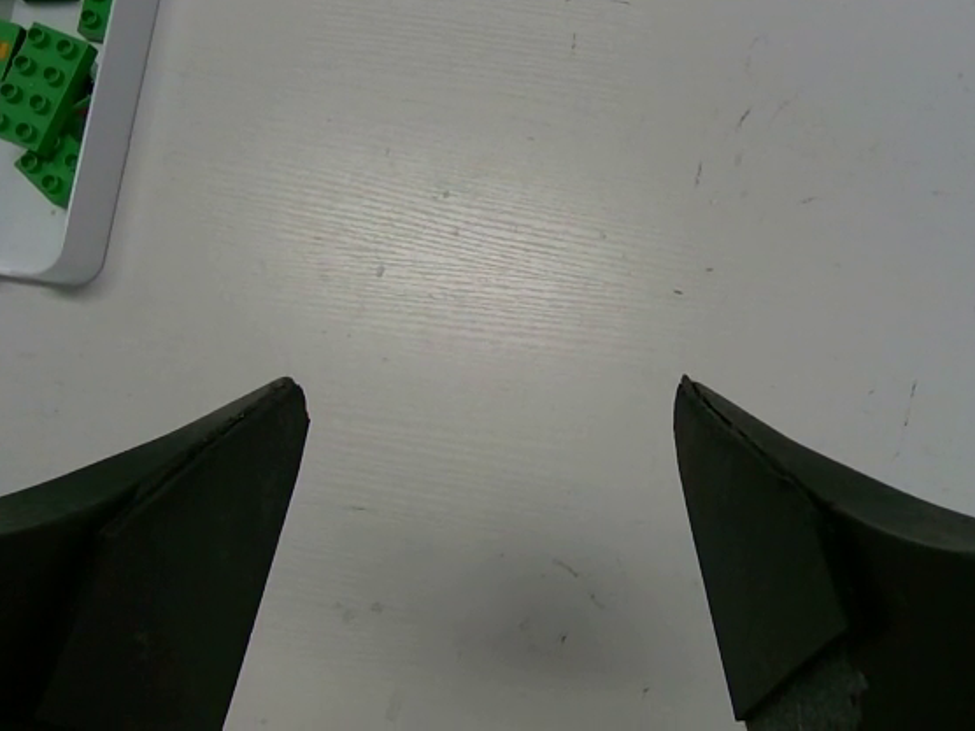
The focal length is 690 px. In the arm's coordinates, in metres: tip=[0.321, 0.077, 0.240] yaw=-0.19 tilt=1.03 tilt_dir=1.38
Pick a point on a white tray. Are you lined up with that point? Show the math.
White tray: pixel (13, 235)
Where the gripper would land if it went straight down: (503, 410)
Offset right in the image: about -0.272 m
Offset up in the image: about 0.092 m
Image right, in the arm's axes = (cos(yaw), sin(yaw)) = (cos(-0.19), sin(-0.19)) = (0.982, -0.189)
Image up, in the arm's axes = (-sin(yaw), cos(yaw)) = (0.189, 0.982)
Move = offset right * image right + offset up * image up = -0.272 * (0.982, -0.189) + 0.092 * (0.189, 0.982) = (-0.250, 0.142) m
Target = tip + move = (0.321, 0.077) + (-0.250, 0.142) = (0.071, 0.219) m
Distance to move = sqrt((-0.250)^2 + 0.142^2) = 0.288 m
Lined up (within 0.02 m)? 0.288 >= 0.02, so no
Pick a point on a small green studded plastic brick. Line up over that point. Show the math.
Small green studded plastic brick: pixel (32, 107)
Where the gripper would land if it went straight down: (503, 410)
Offset right in the image: about -0.241 m
Offset up in the image: about 0.149 m
Image right, in the arm's axes = (cos(yaw), sin(yaw)) = (cos(-0.19), sin(-0.19)) = (0.982, -0.189)
Image up, in the arm's axes = (-sin(yaw), cos(yaw)) = (0.189, 0.982)
Move = offset right * image right + offset up * image up = -0.241 * (0.982, -0.189) + 0.149 * (0.189, 0.982) = (-0.209, 0.192) m
Target = tip + move = (0.321, 0.077) + (-0.209, 0.192) = (0.112, 0.269) m
Distance to move = sqrt((-0.209)^2 + 0.192^2) = 0.284 m
Lined up already (within 0.02 m)? 0.284 >= 0.02, so no
